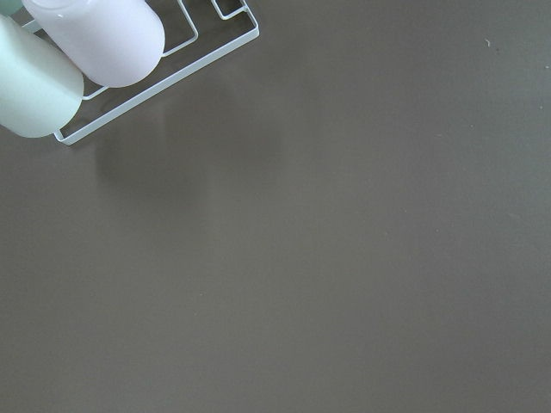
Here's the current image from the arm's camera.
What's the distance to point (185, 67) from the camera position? I'd say 405 mm.
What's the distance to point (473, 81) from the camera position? I'd say 390 mm.
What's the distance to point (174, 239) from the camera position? I'd say 390 mm.
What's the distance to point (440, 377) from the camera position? I'd say 363 mm.
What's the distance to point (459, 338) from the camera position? I'd say 365 mm.
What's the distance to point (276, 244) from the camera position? I'd say 384 mm.
